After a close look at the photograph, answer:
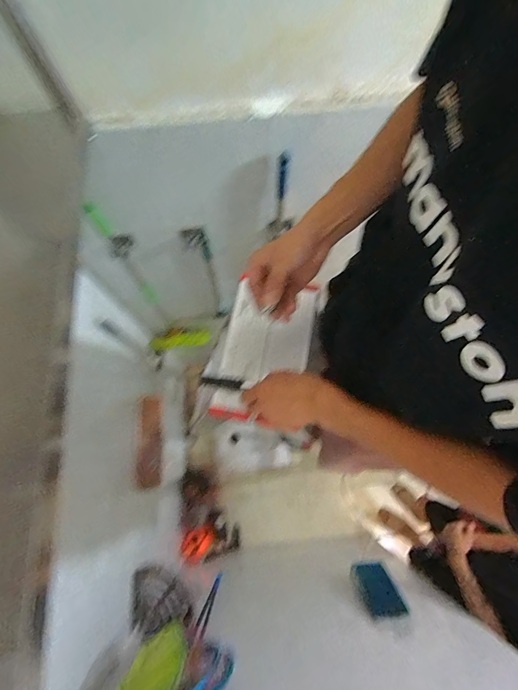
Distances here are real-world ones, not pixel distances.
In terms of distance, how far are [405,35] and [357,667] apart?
4.702ft

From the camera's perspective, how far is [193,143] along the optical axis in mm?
639

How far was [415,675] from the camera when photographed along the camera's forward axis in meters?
0.790

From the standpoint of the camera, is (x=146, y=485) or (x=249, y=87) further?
(x=146, y=485)

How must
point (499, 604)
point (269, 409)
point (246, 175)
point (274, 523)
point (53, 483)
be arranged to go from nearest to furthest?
point (269, 409)
point (246, 175)
point (499, 604)
point (53, 483)
point (274, 523)

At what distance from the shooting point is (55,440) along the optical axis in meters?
1.256

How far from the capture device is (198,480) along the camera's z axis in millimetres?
1872

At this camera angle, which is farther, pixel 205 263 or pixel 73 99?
pixel 205 263

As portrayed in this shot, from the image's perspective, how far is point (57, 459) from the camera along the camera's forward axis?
122.1cm

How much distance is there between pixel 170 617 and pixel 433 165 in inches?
60.25

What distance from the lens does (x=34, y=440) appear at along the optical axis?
3.945 feet

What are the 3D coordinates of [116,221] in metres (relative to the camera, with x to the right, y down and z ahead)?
(-0.359, -0.311, 0.790)

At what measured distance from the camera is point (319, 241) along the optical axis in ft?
1.382

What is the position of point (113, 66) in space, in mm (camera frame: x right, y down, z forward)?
(-235, -450, 507)

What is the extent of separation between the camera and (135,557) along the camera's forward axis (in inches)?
60.91

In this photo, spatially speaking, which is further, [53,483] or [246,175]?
[53,483]

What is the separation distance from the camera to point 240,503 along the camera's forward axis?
186.1 centimetres

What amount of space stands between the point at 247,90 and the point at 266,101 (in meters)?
0.040

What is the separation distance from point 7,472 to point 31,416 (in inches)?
7.83

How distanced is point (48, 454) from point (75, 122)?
1.162 m

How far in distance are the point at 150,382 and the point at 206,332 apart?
22.25 inches

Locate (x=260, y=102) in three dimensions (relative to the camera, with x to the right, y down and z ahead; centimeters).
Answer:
(0.3, -46.1, 59.5)

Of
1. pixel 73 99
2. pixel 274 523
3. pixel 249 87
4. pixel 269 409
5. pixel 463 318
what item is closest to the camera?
pixel 463 318
